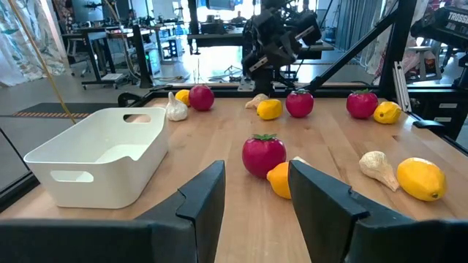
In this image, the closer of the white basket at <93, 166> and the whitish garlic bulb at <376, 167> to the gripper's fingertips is the white basket.
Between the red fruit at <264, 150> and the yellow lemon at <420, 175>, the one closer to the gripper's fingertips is the red fruit.
